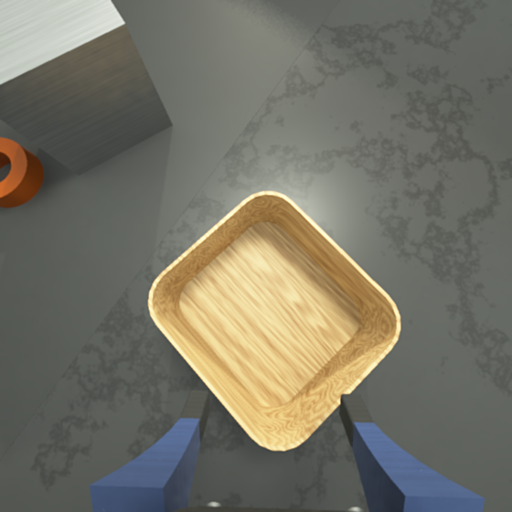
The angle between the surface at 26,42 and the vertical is 90°.
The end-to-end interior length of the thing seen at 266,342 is 12.7 cm.
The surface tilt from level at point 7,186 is 1°.
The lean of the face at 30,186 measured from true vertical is 0°.
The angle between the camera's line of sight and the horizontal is 80°.
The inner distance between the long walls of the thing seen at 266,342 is 11.4 cm.
